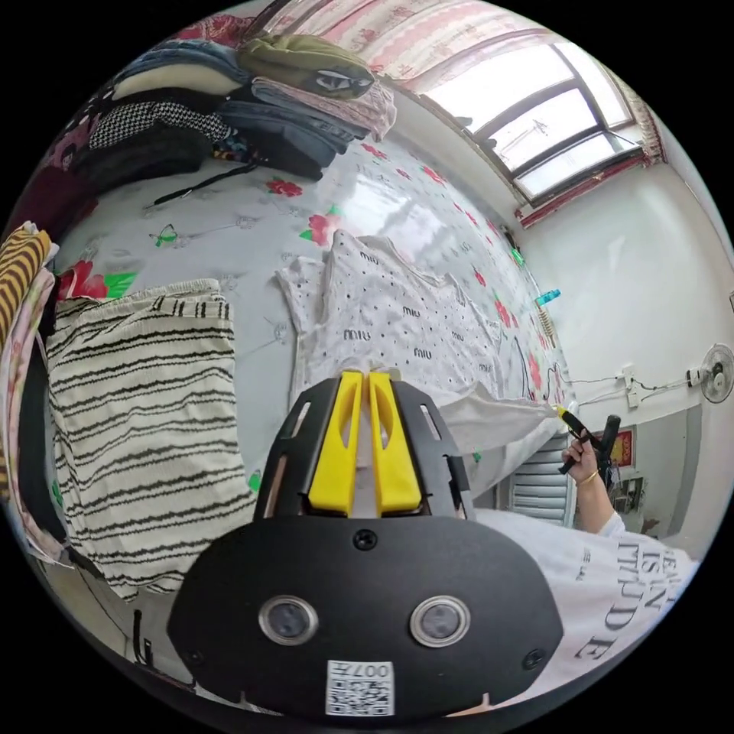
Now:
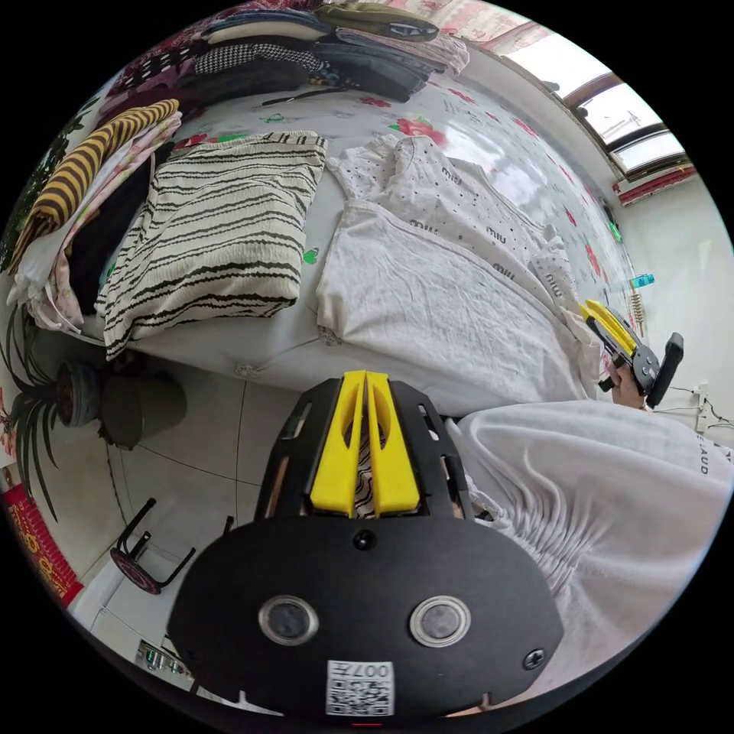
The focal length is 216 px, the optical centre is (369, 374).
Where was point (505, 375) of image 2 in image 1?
hidden
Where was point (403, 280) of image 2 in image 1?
hidden
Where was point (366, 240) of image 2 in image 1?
hidden
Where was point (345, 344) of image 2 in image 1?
hidden
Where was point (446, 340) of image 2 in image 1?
hidden
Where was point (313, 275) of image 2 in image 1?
hidden
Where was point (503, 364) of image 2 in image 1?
hidden
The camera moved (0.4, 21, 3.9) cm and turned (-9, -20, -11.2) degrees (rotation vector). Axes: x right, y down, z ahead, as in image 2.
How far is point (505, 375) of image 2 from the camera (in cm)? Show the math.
In image 1: hidden, so can't triangulate
Depth ≈ 28.6 cm
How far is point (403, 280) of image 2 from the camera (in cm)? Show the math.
In image 1: hidden, so can't triangulate
Depth ≈ 24.7 cm
